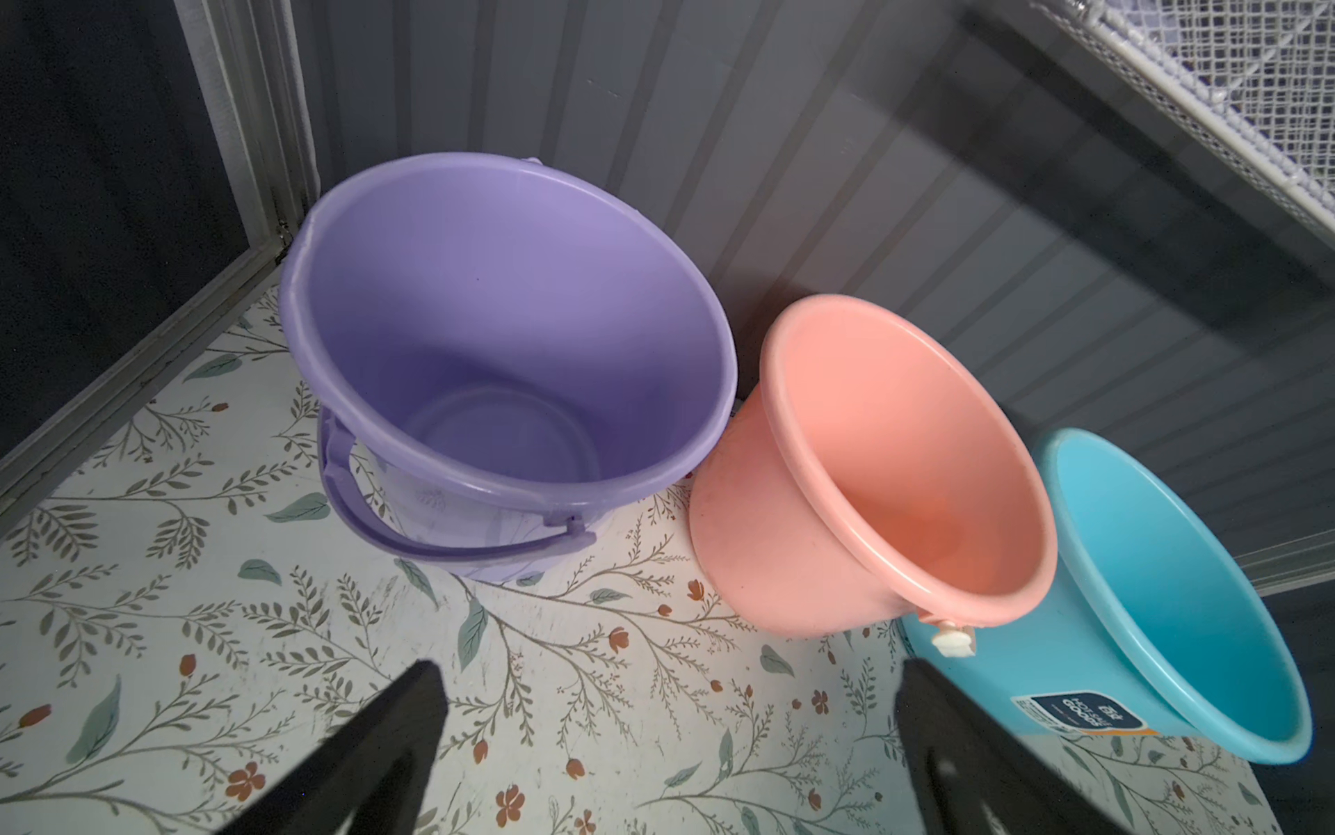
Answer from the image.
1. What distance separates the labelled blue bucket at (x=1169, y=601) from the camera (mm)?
387
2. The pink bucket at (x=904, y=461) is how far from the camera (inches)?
15.4
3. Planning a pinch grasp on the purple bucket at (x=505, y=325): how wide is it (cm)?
20.0
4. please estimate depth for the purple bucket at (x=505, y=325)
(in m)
0.344
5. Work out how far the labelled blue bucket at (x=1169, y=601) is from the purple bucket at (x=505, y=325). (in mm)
575
